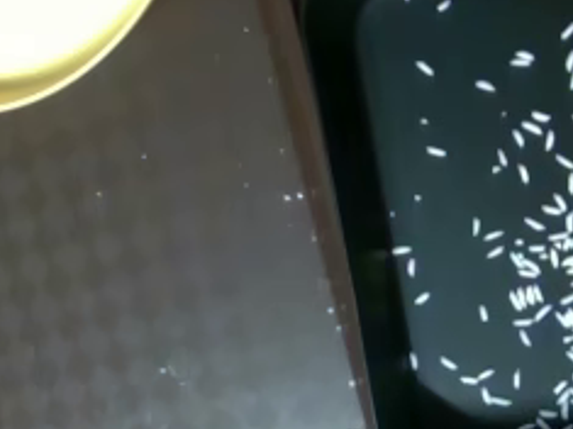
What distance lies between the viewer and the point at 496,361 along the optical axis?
10.87 inches

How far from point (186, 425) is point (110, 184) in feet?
0.326

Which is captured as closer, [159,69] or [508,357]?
[508,357]

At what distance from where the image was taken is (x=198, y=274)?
0.983 feet

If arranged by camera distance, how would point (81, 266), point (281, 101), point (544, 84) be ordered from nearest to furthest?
point (544, 84)
point (281, 101)
point (81, 266)

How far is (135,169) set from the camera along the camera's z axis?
0.993 ft

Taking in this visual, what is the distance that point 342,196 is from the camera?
0.278 metres

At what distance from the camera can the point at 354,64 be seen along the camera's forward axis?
28.0cm

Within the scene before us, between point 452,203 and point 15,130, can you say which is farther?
point 15,130

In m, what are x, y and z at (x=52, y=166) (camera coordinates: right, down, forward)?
(-0.093, -0.019, 0.311)

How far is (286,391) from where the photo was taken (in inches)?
11.62

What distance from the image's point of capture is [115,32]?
287 mm

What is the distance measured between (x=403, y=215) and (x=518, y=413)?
79 mm

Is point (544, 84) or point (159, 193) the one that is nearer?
point (544, 84)

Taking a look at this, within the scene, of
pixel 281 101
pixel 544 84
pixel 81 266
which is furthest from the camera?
pixel 81 266

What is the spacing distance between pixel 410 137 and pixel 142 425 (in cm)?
15.3

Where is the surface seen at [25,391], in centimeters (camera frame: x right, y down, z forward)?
(-11.1, 7.5, 32.3)

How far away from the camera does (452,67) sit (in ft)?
0.894

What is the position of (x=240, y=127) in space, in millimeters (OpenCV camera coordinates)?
(-17, -31, 291)

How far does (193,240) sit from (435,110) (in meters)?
0.099

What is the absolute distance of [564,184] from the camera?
26.6cm

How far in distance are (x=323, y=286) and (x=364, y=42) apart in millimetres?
86

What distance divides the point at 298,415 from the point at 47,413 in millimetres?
108
